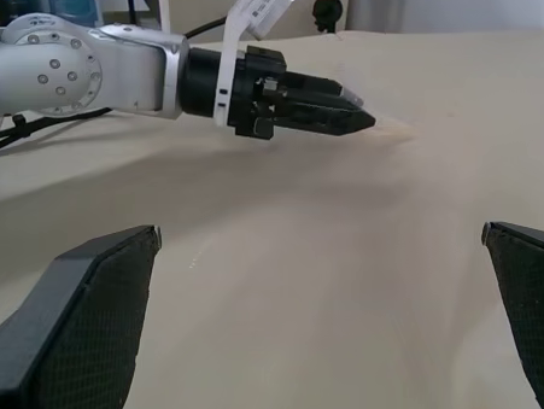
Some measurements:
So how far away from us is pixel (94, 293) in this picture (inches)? 2.8 inches
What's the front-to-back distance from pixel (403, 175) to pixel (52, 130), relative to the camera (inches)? 2.5 inches
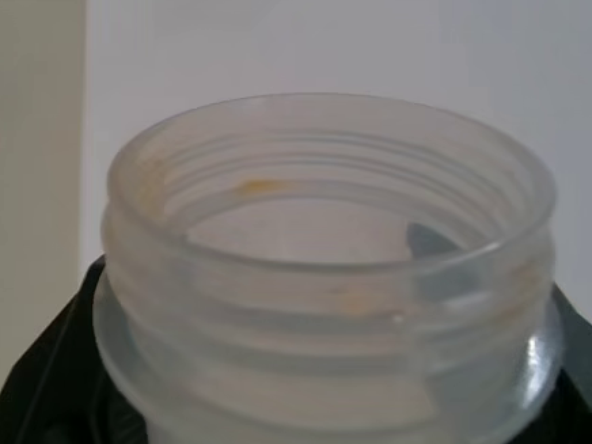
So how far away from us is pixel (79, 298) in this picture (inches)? 2.7 inches
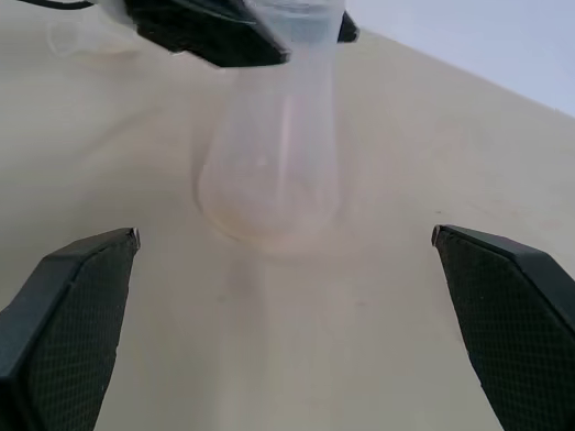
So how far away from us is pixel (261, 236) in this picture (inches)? 10.3 inches
